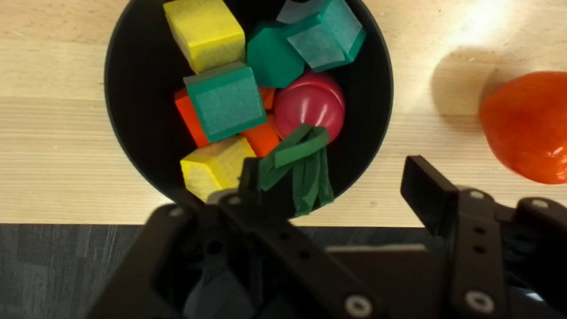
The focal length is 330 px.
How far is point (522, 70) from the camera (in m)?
0.262
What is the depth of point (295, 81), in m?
0.219
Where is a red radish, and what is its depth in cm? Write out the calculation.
Location: (310, 106)
Opposite edges: (273, 103), (345, 107)
Apparent size = √((345 − 273)² + (107 − 103)²) = 72 px
Real size ≈ 4.9 cm
Depth = focal length × real size ÷ apparent size = 330 × 4.9 ÷ 72 = 22.5 cm
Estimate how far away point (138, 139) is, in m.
0.211
